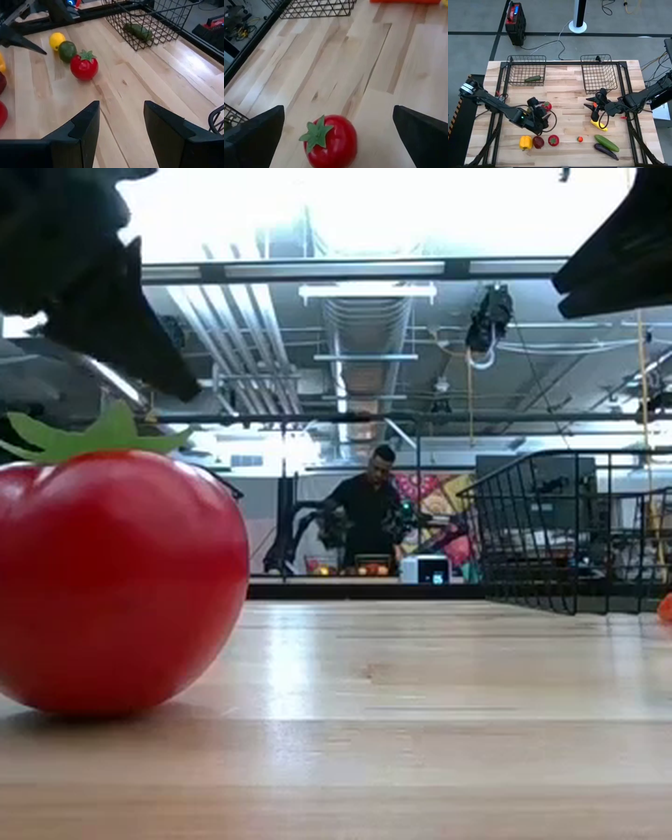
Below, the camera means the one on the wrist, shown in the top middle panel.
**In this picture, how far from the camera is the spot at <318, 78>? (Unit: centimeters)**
Somewhere near 30.7 centimeters.

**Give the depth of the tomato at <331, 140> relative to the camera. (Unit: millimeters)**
It's about 172 millimeters away.

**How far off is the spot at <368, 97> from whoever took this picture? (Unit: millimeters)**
About 255 millimeters from the camera.

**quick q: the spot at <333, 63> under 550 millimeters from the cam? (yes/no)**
Yes.

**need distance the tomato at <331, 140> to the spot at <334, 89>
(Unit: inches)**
I get 4.8 inches.

